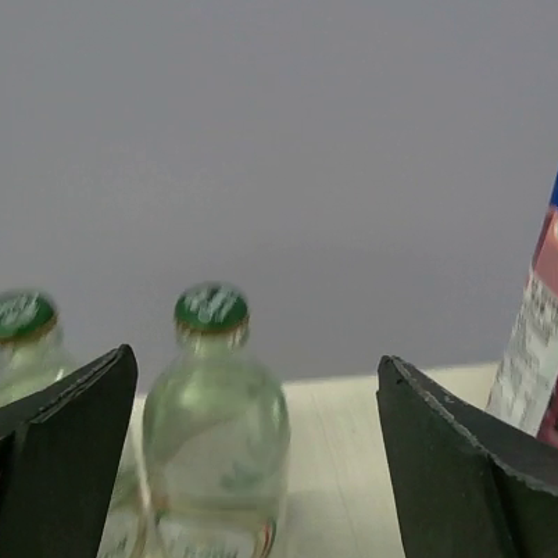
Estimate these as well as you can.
Centering the tool tip on the bottle located at (215,414) calls for a sideways translation of 2 cm left.
Along the gripper's pointing direction, the green cap located at (213,307) lies ahead of the fingertips by 4 cm.
The camera's distance to the bottle located at (215,414) comes out to 21 cm.
In the left-right direction, the green cap located at (213,307) is displaced from the claw by 2 cm left.
